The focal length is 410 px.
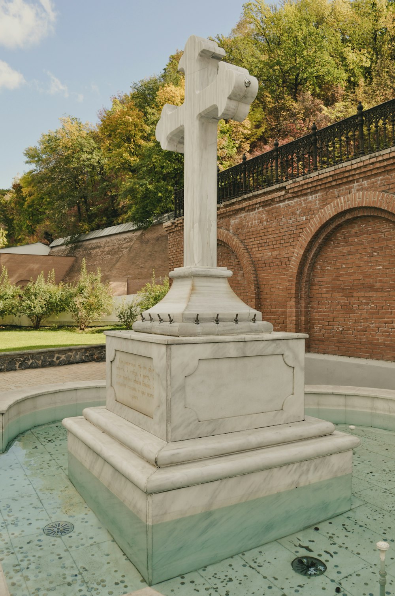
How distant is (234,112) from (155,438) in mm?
2747

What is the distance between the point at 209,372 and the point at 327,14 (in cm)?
3187

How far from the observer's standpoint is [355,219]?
8.15m

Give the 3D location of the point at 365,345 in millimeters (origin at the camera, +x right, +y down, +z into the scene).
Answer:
(3257, 920, 7871)

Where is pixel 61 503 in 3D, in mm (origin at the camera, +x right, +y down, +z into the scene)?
(-1070, 1615, 3211)

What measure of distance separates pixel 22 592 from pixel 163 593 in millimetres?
739

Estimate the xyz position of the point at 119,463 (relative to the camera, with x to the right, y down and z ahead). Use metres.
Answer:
(-0.53, 1.12, 2.76)

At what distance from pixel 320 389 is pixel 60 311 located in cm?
1997

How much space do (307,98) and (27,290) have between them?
19360mm

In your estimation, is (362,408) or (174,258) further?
(174,258)

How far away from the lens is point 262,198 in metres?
10.1

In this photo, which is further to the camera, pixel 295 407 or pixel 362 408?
pixel 362 408

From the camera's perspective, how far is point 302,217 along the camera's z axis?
9070 mm

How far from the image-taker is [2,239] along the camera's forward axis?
30703 millimetres

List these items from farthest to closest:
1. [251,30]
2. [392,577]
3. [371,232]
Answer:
[251,30] → [371,232] → [392,577]

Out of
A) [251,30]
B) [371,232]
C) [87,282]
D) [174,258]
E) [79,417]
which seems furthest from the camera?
[251,30]

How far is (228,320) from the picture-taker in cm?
333

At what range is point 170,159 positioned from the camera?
24.2 m

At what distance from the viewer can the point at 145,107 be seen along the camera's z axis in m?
31.1

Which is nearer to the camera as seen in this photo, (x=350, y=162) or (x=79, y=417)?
(x=79, y=417)

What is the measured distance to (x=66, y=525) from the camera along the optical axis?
2.85 metres

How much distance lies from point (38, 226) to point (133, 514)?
152 ft

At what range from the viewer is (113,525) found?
2.81m
